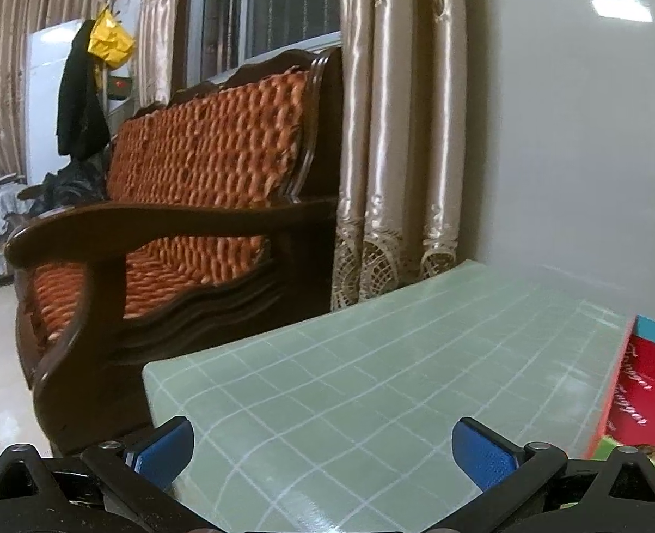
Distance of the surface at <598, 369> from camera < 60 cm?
Yes
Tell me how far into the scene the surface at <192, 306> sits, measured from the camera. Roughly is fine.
69 cm
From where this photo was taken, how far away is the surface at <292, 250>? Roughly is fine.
76 cm
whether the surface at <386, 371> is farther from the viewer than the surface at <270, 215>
No
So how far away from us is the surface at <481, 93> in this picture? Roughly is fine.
65 cm
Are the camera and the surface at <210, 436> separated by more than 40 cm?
No
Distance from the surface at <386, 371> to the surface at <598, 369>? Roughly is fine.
22 cm
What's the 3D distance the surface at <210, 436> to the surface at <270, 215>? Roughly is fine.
49 cm
